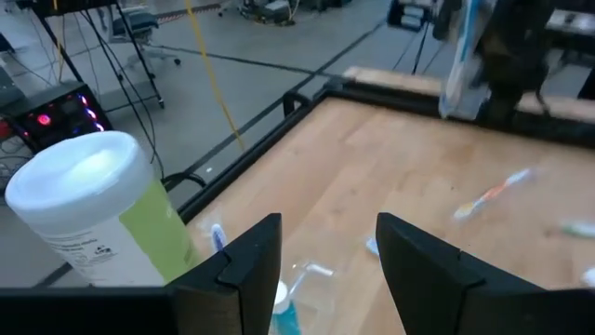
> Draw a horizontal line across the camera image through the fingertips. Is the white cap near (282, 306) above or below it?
below
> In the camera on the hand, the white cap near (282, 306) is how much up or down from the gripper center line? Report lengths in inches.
6.1 inches down
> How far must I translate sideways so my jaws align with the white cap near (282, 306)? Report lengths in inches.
1.1 inches left
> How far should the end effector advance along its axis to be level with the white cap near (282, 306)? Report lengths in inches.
4.7 inches
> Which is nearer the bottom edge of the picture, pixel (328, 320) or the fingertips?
pixel (328, 320)
